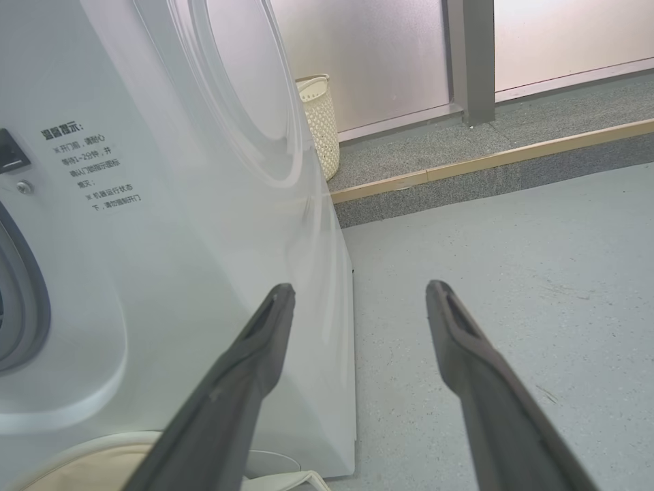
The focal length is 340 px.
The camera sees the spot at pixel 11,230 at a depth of twenty-three centimetres.
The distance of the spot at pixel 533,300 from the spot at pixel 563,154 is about forty-five centimetres.
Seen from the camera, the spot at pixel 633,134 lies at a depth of seventy-four centimetres.
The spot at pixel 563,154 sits seventy-eight centimetres from the camera.
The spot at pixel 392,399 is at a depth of fifty-one centimetres.
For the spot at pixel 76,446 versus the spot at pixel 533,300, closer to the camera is the spot at pixel 76,446.
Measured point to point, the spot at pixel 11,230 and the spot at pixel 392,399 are forty-eight centimetres apart.
